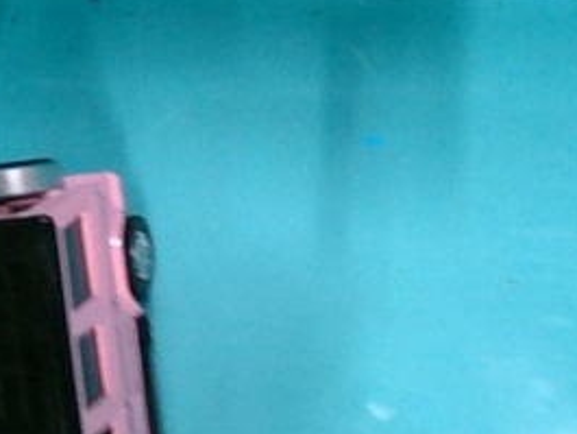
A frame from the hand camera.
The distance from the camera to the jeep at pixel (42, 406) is 19 centimetres.
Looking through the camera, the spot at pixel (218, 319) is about 23 centimetres away.
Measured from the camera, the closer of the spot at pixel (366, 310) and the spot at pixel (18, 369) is the spot at pixel (18, 369).
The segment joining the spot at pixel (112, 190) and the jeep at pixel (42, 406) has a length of 6 centimetres.
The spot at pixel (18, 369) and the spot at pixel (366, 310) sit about 9 centimetres from each other.
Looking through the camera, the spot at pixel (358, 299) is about 23 centimetres away.
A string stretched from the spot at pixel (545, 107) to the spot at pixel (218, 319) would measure 10 centimetres.
